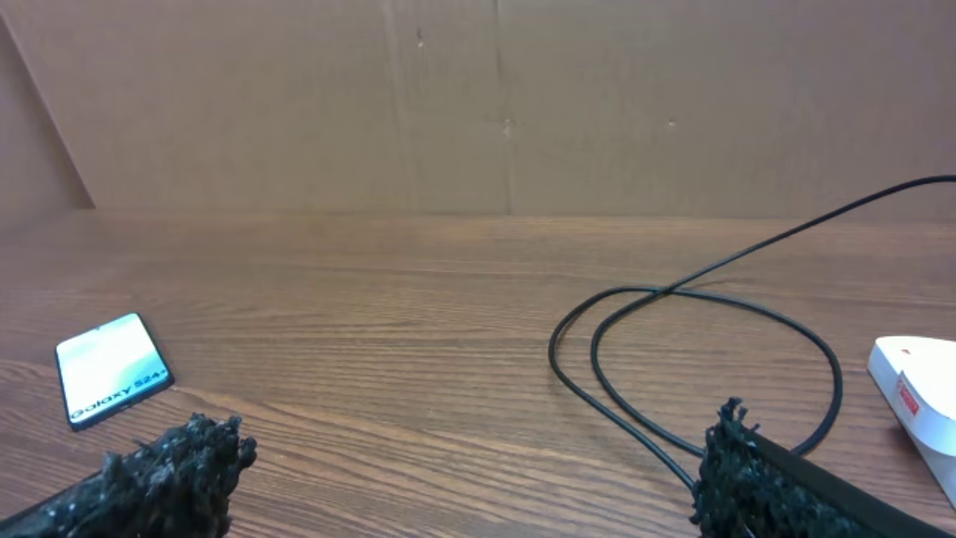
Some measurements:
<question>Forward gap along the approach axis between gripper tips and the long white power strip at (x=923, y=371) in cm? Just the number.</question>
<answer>15.2</answer>
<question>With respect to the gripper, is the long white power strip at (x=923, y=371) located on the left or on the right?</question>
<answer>right</answer>
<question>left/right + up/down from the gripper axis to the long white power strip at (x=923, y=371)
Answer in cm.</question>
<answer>25.2 right, 9.4 down</answer>
